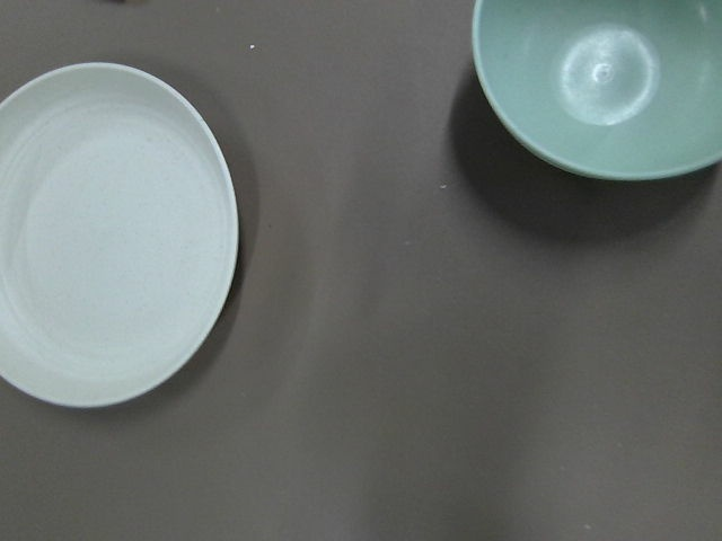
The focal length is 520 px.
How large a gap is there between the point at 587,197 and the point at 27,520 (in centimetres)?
40.4

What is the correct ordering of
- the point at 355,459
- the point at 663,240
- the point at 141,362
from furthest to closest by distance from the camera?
the point at 141,362, the point at 355,459, the point at 663,240

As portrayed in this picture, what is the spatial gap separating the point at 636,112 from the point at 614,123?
13mm

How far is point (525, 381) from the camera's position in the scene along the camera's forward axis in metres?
0.286

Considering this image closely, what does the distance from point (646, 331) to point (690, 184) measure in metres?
0.082

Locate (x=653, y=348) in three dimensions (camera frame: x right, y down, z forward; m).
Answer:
(0.155, 0.042, 0.275)

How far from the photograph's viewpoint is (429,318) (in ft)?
0.980

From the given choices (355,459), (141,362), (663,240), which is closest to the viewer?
(663,240)

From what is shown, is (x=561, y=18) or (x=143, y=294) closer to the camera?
(x=561, y=18)

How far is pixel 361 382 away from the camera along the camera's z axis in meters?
0.304

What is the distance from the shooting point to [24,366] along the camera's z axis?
33.1 cm

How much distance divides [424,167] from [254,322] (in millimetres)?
139

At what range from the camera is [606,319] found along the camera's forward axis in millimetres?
280

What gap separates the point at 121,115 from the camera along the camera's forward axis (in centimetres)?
34.0

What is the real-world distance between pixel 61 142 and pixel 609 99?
1.123 ft

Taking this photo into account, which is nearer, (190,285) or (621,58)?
(621,58)

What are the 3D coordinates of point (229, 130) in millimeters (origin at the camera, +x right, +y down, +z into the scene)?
(-84, -88, 331)

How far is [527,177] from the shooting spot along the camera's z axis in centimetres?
29.3

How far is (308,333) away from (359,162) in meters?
0.107

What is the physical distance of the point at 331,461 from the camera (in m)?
0.304

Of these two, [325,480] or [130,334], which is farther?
[130,334]

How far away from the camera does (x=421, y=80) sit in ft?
1.009

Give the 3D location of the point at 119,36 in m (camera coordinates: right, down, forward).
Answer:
(-0.164, -0.157, 0.351)
